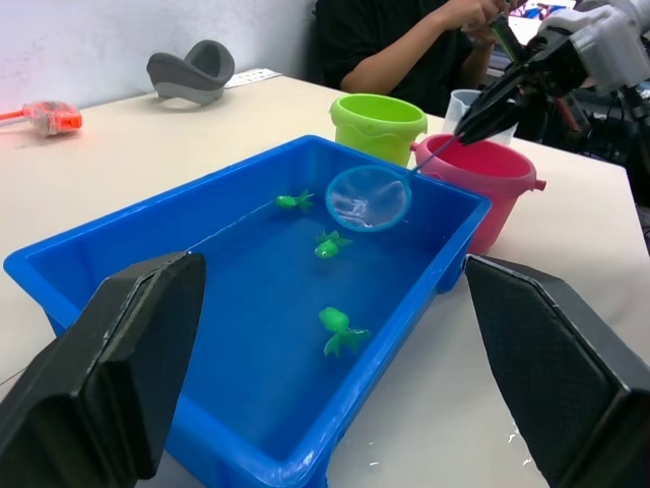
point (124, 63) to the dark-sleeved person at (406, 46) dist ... 58.7 centimetres
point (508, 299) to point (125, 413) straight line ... 7.4 centimetres
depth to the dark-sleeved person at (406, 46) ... 89.0 centimetres
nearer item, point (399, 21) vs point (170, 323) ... point (170, 323)
